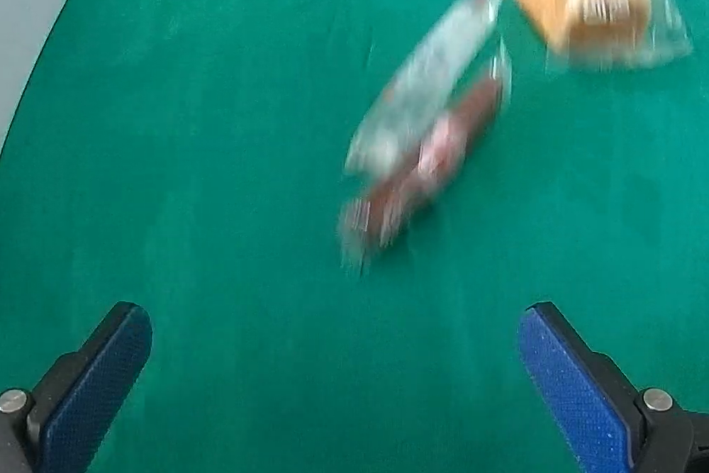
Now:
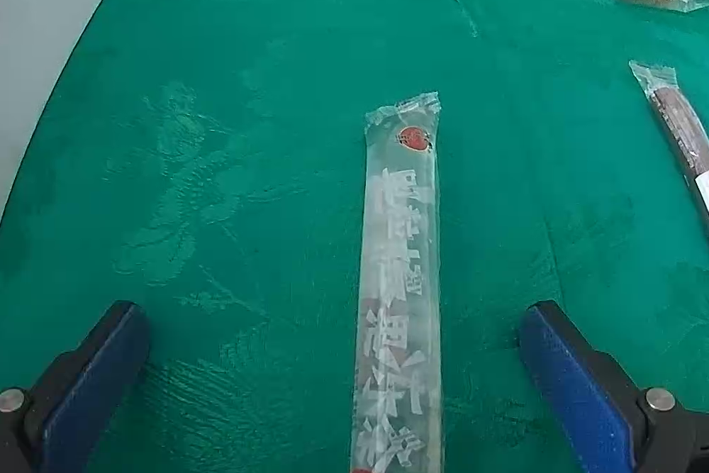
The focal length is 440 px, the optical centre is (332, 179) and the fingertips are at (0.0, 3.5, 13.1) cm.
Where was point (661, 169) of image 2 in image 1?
[611, 278]
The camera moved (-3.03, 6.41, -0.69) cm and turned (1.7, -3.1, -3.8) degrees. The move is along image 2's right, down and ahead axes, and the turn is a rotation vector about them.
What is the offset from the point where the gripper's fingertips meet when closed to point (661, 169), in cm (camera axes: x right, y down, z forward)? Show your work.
Match in image 1: (611, 278)
Lens distortion: too large to triangulate
Estimated depth ≈ 14.3 cm
Right of the camera ≈ 13.5 cm
Down from the camera ≈ -0.4 cm
From the fingertips = (right, down, depth) - fingertips = (13.5, -0.4, 14.3) - (0.0, 3.5, 13.1) = (13.5, -3.9, 1.2) cm
Between the fingers? no
